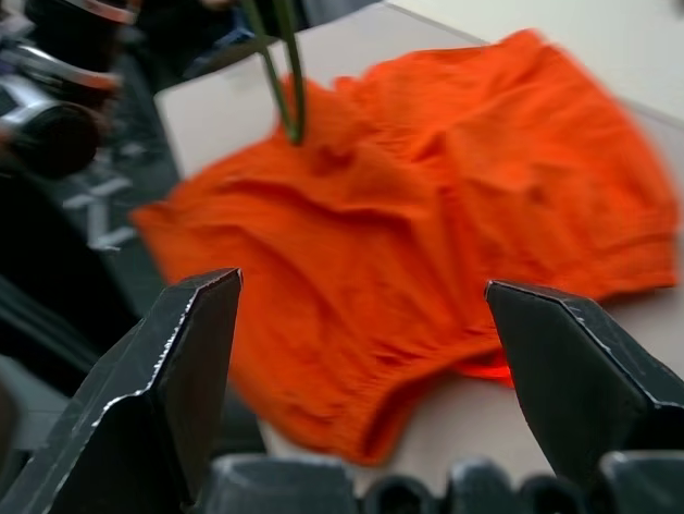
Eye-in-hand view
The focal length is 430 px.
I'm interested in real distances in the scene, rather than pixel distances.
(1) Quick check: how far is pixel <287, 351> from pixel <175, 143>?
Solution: 37.5cm.
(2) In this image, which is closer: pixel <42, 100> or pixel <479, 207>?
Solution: Pixel <479, 207>.
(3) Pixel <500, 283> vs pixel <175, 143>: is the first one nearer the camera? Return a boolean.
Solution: True
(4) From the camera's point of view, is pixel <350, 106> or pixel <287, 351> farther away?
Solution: Pixel <350, 106>.
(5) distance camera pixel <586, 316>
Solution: 7.1cm.
